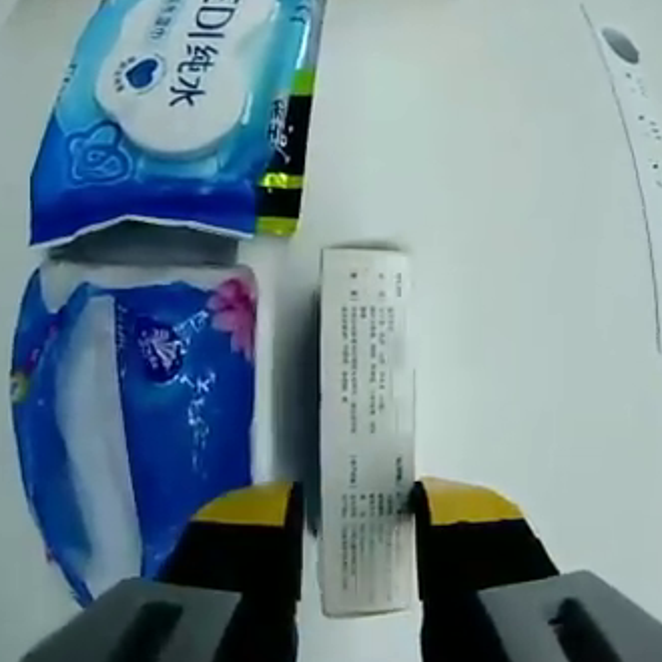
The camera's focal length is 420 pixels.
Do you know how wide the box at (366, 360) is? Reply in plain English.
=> The estimated width of the box at (366, 360) is 1.1 inches.
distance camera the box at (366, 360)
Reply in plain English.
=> Looking through the camera, the box at (366, 360) is about 5.1 inches away.
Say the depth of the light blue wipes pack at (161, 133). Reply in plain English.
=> The light blue wipes pack at (161, 133) has a depth from the camera of 5.6 inches.
